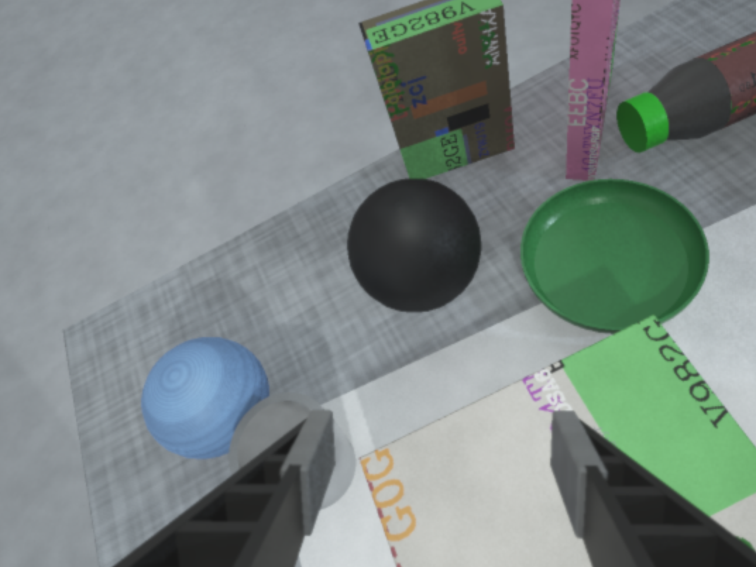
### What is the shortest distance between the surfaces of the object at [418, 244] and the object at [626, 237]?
2.1 centimeters

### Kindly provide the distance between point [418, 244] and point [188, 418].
12.4 centimeters

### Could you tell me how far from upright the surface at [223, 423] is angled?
25°

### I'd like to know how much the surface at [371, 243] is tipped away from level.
37°

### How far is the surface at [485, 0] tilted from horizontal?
2°

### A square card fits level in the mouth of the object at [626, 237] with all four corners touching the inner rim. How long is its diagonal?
8.7 centimeters

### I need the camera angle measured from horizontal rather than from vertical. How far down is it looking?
56°

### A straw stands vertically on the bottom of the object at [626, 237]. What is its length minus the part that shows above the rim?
1.2 centimeters

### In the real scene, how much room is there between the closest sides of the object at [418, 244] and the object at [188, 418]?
6.1 centimeters

